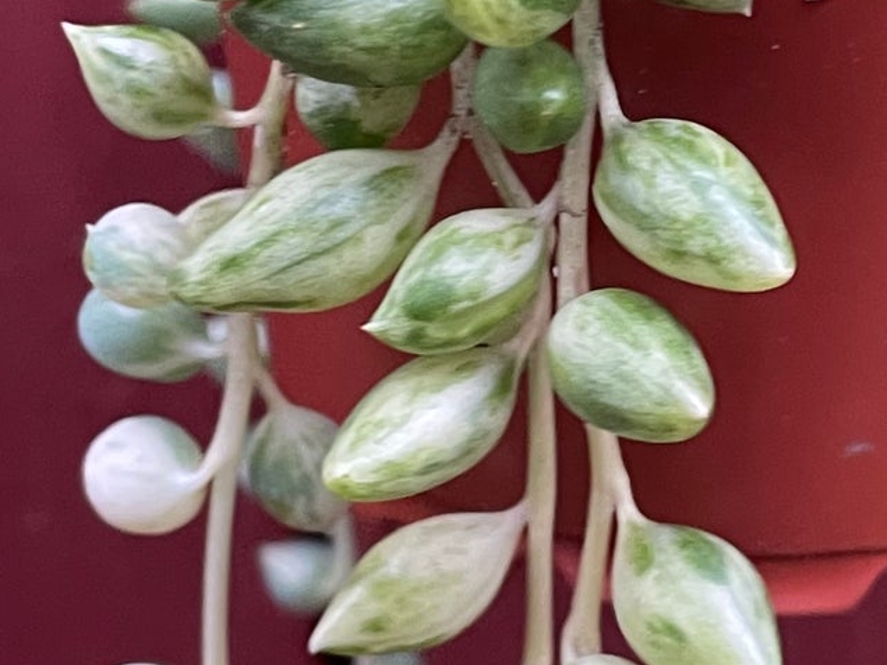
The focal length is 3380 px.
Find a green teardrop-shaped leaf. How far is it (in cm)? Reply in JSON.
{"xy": [315, 233], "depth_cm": 23.3}
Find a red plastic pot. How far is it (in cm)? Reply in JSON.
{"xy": [872, 45], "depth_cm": 25.2}
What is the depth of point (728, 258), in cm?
22.4
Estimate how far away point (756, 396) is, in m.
0.267
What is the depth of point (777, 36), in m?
0.251
